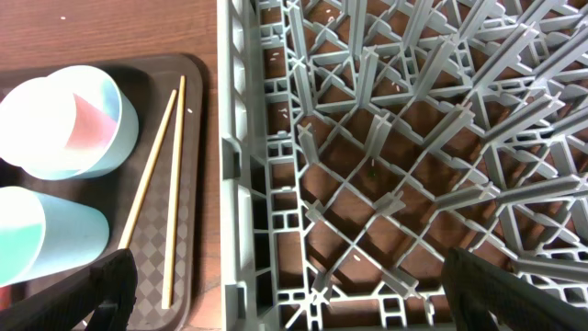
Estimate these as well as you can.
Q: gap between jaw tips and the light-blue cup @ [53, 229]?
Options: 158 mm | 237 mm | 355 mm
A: 237 mm
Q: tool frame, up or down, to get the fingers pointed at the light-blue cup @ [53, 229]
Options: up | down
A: down
